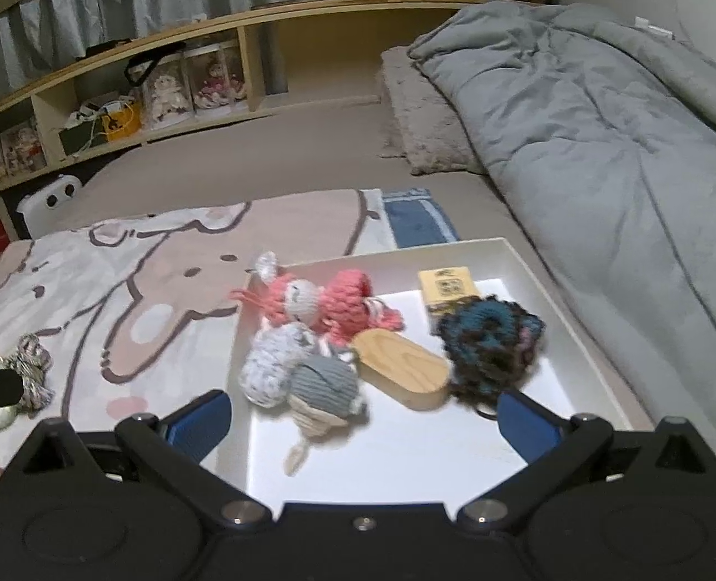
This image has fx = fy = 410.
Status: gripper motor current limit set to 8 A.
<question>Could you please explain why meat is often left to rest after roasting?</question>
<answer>Resting lets the juices settle back through the meat, so less is lost when it is carved.</answer>
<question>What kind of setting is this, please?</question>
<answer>A bedroom, on a bed.</answer>
<question>Is the pink crochet toy located at [325, 297] more remote from the camera than the white tray located at [562, 368]?</question>
<answer>yes</answer>
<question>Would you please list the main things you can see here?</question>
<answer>Crochet toys, wooden item, yellow box, white tray, duvet, shelf.</answer>
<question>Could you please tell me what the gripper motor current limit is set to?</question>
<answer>The gripper motor current limit is set to 8 A.</answer>
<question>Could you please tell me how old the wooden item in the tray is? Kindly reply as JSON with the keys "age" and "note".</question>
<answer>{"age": null, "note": "The photo can't show how old the wooden item is."}</answer>
